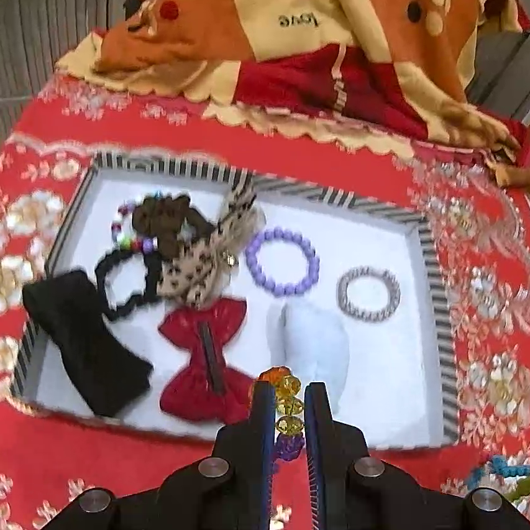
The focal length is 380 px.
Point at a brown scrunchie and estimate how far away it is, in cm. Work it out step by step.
Location: (158, 218)
Opposite edges: (151, 237), (190, 204)
Apparent size = √((190 - 151)² + (237 - 204)²) = 51 px
Physical size ≈ 4.2 cm
Distance from the camera = focal length × physical size / apparent size = 380 × 4.2 / 51 = 31.3 cm
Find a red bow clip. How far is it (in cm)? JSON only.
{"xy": [206, 389], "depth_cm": 25.6}
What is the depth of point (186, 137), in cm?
38.7
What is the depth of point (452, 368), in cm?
29.5
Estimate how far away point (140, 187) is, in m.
0.336
